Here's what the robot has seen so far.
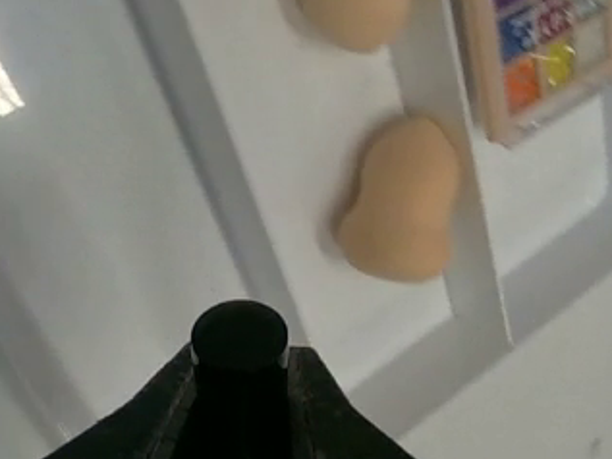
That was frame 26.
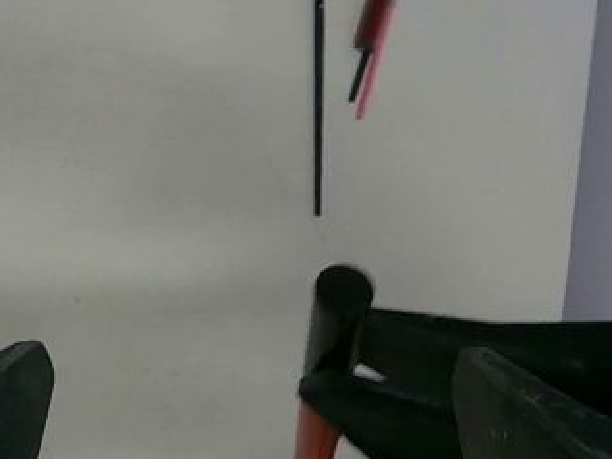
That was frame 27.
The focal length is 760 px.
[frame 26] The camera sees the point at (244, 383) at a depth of 11.3cm.
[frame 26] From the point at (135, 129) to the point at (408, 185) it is 8.8cm.
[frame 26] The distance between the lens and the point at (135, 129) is 21.9cm.
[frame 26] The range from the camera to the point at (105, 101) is 21.1cm.
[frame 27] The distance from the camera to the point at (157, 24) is 37.6cm.
